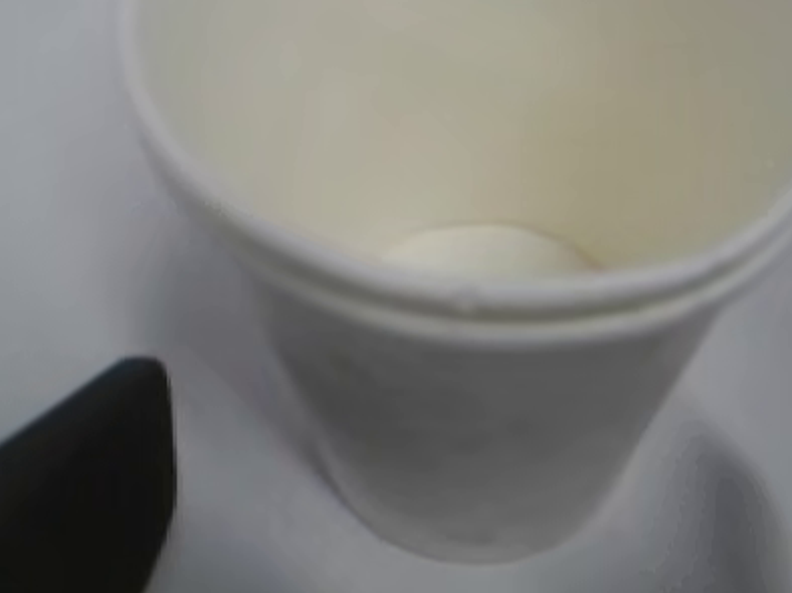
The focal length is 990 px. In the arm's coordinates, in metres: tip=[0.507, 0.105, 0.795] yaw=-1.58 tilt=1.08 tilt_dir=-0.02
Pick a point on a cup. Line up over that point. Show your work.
Cup: pixel (493, 105)
Going straight down, the gripper lands at: (521, 516)
Offset right in the image ≈ -0.005 m
Offset up in the image ≈ 0.051 m
Image right, in the arm's axes = (cos(yaw), sin(yaw)) = (cos(-1.58), sin(-1.58)) = (-0.009, -1.000)
Image up, in the arm's axes = (-sin(yaw), cos(yaw)) = (1.000, -0.009)
Move = offset right × image right + offset up × image up = -0.005 × (-0.009, -1.000) + 0.051 × (1.000, -0.009) = (0.051, 0.005) m
Goal = tip + move = (0.507, 0.105) + (0.051, 0.005) = (0.558, 0.110) m
Length of the move = √(0.051² + 0.005²) = 0.051 m
Lined up already (within 0.02 m)? 0.051 ≥ 0.02, so no
